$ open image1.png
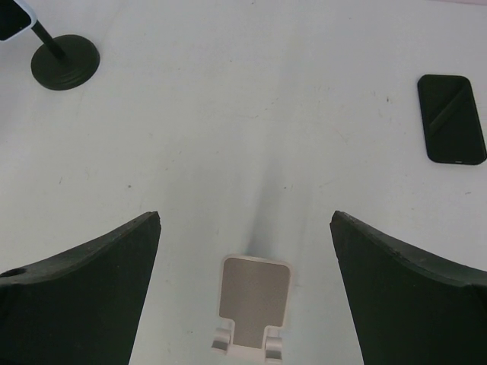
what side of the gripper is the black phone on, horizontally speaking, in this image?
Right

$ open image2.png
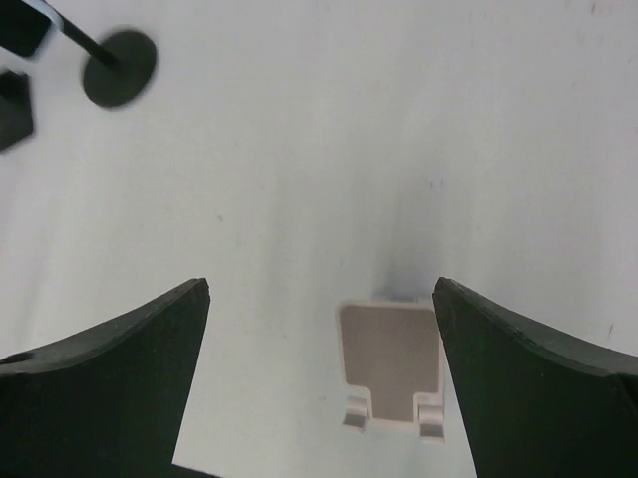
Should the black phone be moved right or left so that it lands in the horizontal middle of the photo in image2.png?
Right

